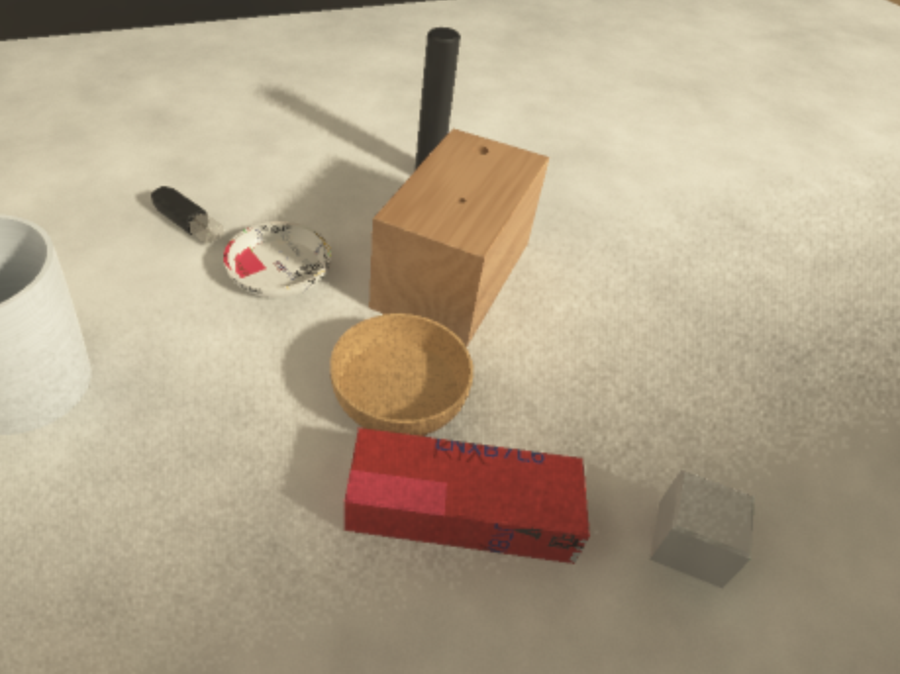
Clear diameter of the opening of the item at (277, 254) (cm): 5.0
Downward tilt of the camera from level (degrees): 46
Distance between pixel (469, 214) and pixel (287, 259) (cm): 10.5
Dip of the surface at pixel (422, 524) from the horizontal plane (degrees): 90
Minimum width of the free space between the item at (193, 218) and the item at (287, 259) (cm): 1.2
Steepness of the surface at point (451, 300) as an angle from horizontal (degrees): 90
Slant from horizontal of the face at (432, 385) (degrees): 0
